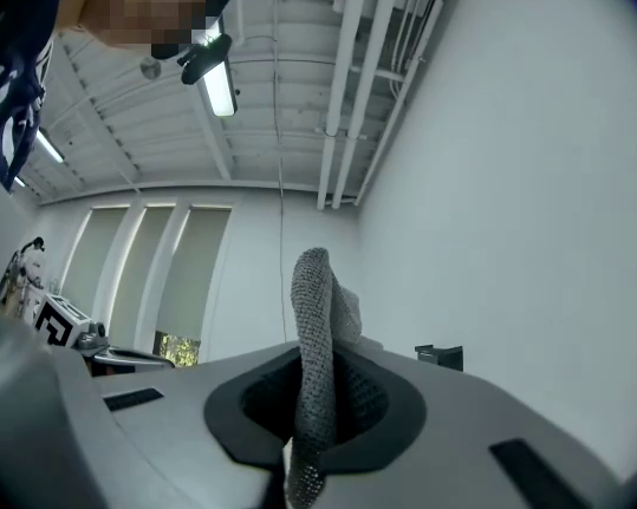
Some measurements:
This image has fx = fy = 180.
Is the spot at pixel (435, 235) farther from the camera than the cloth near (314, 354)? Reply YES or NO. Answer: YES
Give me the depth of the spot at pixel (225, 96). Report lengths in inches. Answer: Approximately 41.3 inches.
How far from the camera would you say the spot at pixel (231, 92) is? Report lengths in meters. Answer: Somewhere near 1.038 meters.
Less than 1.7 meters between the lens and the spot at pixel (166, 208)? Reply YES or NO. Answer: NO
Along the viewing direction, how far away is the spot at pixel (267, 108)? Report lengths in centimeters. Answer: About 149.1 centimeters from the camera.
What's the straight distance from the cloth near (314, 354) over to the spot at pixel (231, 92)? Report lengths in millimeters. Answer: roughly 1776 millimeters
